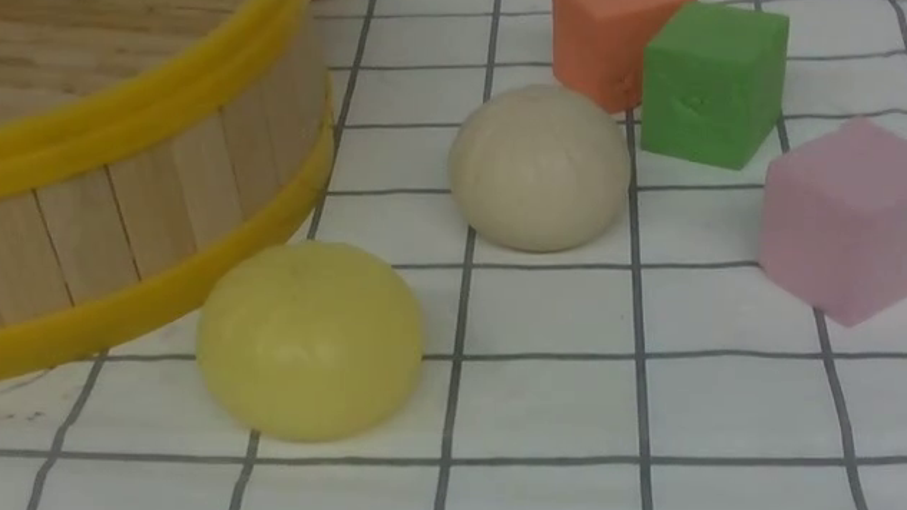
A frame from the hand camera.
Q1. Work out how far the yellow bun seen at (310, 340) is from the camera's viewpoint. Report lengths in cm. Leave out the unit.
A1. 30.6

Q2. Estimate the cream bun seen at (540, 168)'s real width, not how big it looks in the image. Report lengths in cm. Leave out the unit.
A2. 5.1

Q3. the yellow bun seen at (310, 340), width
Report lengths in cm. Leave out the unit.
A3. 5.6

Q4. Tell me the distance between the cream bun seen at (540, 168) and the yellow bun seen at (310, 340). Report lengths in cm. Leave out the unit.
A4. 8.9

